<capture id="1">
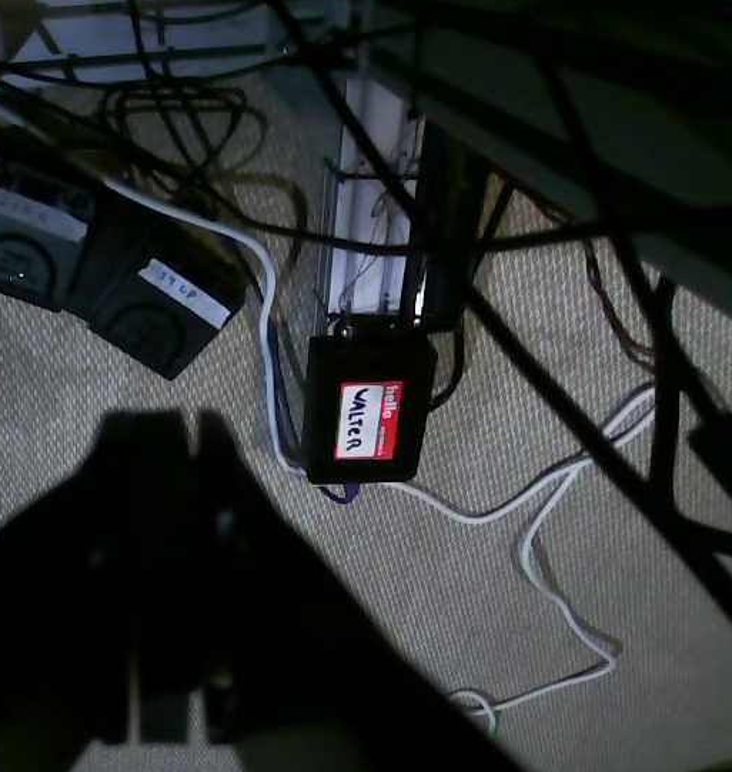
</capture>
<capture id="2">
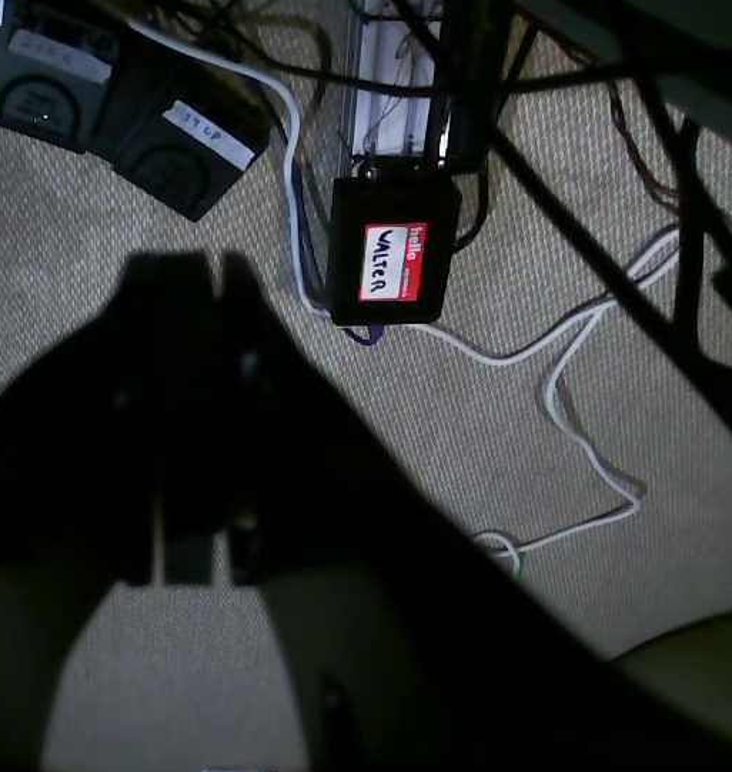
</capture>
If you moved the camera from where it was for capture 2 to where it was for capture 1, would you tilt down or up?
up
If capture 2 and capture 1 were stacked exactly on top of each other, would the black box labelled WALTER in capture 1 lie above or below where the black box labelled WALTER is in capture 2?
below
